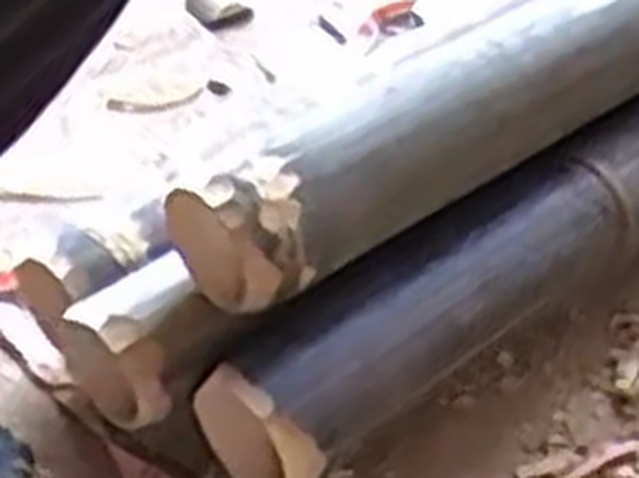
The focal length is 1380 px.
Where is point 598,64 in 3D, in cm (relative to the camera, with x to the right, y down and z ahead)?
(12.9, -8.1, 63.1)

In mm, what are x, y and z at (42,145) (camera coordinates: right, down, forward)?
(-147, -51, 780)

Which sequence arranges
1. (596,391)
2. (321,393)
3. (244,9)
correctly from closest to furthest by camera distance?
(321,393), (596,391), (244,9)

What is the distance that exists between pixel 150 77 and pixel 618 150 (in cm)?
31.0

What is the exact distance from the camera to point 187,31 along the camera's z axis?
34.06 inches

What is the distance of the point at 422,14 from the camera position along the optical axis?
85.1 centimetres

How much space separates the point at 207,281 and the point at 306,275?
1.70 inches

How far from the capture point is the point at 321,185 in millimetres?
542

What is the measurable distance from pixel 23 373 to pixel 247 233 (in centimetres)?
18.2

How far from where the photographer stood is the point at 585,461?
608 millimetres

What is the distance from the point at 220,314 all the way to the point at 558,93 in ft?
0.599

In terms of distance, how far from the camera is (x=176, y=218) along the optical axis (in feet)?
1.845

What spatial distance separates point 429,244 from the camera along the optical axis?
59.4cm

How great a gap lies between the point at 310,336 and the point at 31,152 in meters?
0.271

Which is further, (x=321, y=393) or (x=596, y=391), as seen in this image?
(x=596, y=391)

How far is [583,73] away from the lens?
0.626 meters

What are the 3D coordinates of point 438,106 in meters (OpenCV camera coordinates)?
(0.050, -0.056, 0.584)

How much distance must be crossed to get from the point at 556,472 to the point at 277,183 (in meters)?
0.184

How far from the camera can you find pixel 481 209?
61.0 cm

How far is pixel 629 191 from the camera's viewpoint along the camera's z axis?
0.634 metres

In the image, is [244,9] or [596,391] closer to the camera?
[596,391]

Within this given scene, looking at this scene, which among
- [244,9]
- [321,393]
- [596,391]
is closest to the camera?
[321,393]
